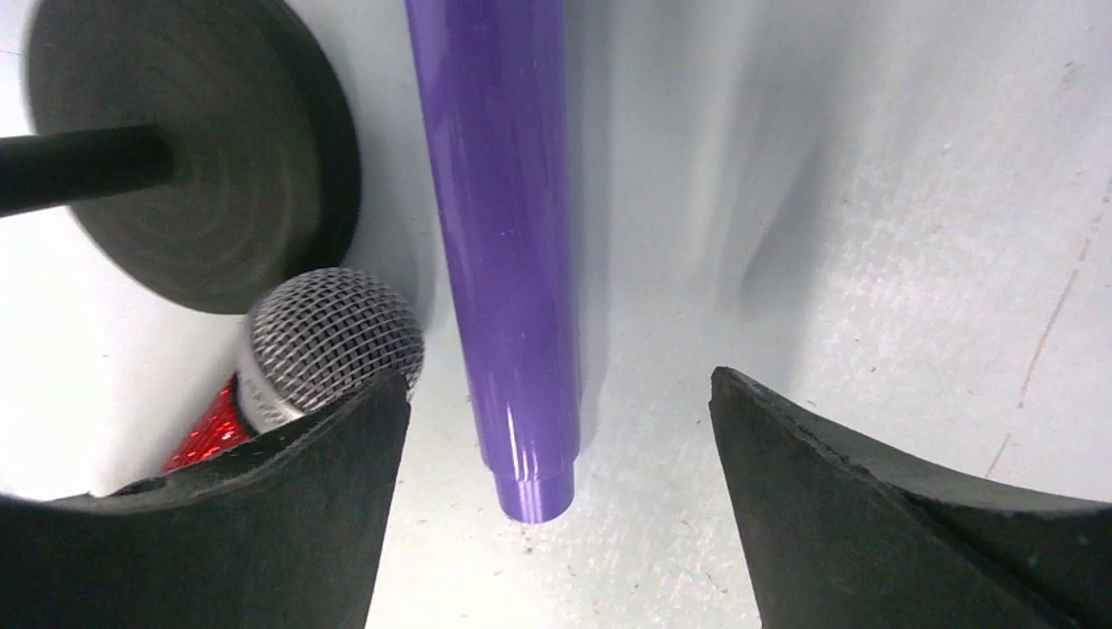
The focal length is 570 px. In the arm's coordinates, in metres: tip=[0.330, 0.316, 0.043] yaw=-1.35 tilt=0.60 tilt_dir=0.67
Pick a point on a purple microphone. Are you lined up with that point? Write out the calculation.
Purple microphone: pixel (488, 45)
Going straight down, the gripper lands at: (559, 379)
Gap right in the image ≈ -0.012 m
Gap up in the image ≈ 0.081 m
Image right, in the arm's axes = (cos(yaw), sin(yaw)) = (cos(-1.35), sin(-1.35)) = (0.219, -0.976)
Image up, in the arm's axes = (-sin(yaw), cos(yaw)) = (0.976, 0.219)
Move = gap right × image right + gap up × image up = -0.012 × (0.219, -0.976) + 0.081 × (0.976, 0.219) = (0.076, 0.029) m
Target = tip + move = (0.330, 0.316) + (0.076, 0.029) = (0.406, 0.345) m
Length of the move = √(0.076² + 0.029²) = 0.081 m
Lined up (within 0.02 m)? 0.081 ≥ 0.02, so no
